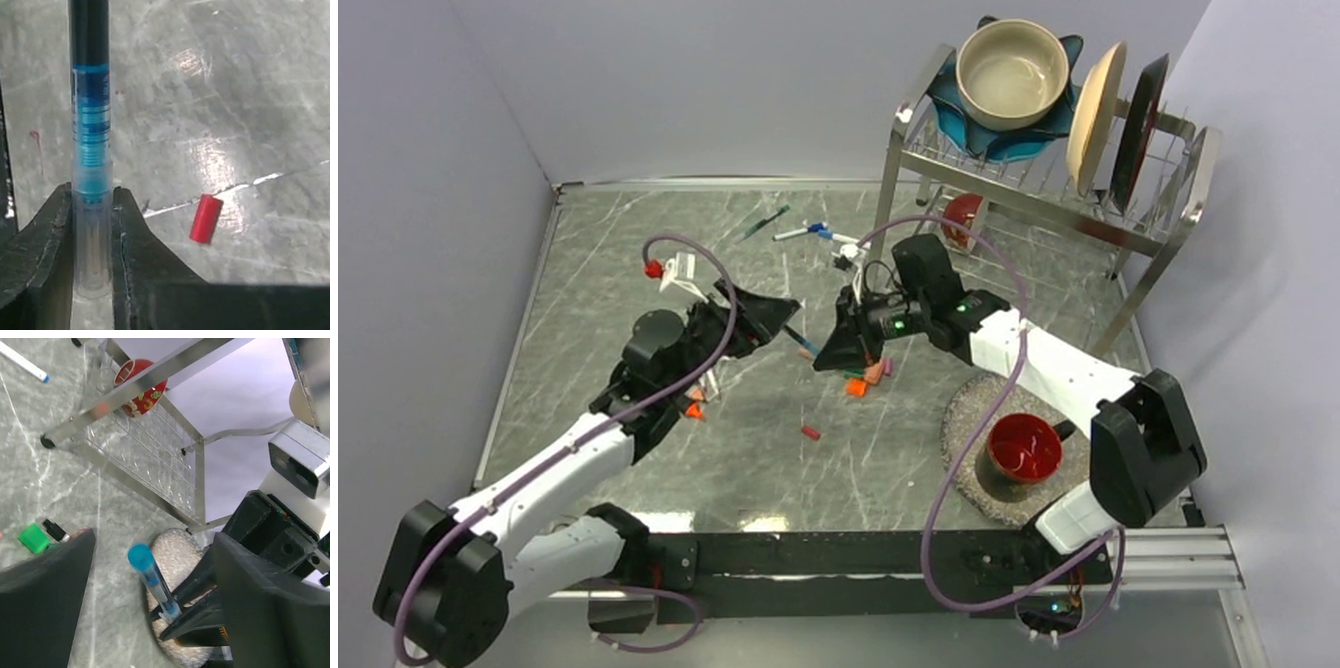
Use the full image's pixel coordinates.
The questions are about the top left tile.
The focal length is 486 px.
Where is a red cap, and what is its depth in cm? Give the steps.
Pixel: (204, 218)
Edge pixels: (197, 243), (213, 195)
Span in pixels = √((213 − 197)² + (243 − 195)²) = 51 px
Actual span ≈ 3.2 cm
Depth = focal length × actual span / span in pixels = 486 × 3.2 / 51 = 30.5 cm
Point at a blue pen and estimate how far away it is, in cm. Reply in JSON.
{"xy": [90, 116], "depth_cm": 12.2}
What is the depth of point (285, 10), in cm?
32.0
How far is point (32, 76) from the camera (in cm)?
42.6
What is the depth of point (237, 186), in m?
0.31
